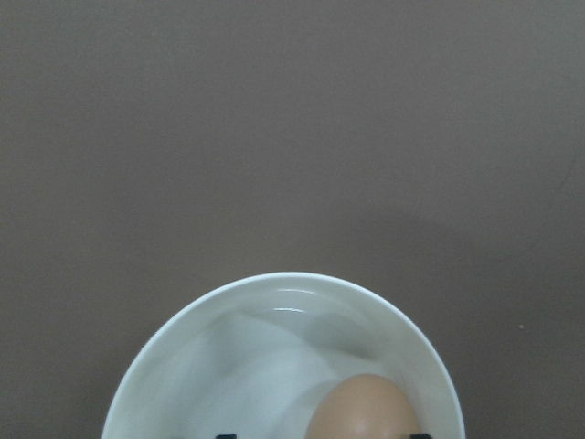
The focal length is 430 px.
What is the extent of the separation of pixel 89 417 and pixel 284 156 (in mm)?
138

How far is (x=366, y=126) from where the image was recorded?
201 millimetres

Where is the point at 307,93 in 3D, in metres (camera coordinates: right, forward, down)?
(0.007, 0.200, -0.060)

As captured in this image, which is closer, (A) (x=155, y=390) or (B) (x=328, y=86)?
(A) (x=155, y=390)

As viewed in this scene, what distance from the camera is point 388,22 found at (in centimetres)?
20.8

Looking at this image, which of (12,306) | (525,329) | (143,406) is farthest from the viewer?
(525,329)

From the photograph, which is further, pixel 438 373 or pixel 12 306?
pixel 12 306

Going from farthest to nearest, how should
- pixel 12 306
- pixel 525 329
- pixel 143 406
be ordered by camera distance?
1. pixel 525 329
2. pixel 12 306
3. pixel 143 406

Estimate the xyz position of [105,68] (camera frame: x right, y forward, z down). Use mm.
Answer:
(-84, 191, -69)

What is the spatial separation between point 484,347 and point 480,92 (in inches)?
4.81

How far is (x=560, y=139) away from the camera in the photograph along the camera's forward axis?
0.211m

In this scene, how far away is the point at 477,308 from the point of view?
0.649 feet

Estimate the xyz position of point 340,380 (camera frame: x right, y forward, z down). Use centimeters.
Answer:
(2.0, 18.3, 6.8)

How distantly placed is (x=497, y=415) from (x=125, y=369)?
0.166 metres

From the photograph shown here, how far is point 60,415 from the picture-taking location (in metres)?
0.174

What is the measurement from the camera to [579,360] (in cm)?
20.0

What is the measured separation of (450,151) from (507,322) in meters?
0.085

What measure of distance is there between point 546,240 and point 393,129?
3.59 inches

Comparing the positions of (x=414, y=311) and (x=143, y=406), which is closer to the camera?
(x=143, y=406)

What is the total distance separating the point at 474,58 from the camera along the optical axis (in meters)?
0.211

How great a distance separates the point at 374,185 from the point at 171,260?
0.098 metres

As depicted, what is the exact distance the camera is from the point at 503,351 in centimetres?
19.7

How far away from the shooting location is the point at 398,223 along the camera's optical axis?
0.198 metres
